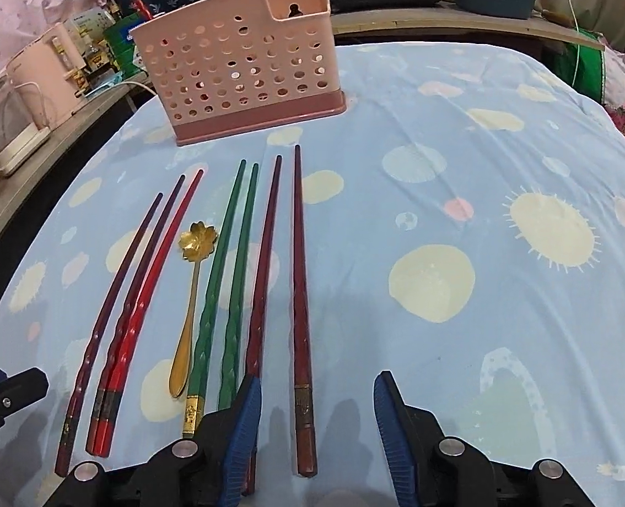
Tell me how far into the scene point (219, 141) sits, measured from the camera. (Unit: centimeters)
32.4 centimeters
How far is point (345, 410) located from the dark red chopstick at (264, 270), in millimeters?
92 millimeters
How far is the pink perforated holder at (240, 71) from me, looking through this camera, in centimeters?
28.1 centimeters
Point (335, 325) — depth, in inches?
6.4 inches
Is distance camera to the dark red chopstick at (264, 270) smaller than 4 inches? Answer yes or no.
no
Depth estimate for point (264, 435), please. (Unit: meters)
0.132 meters
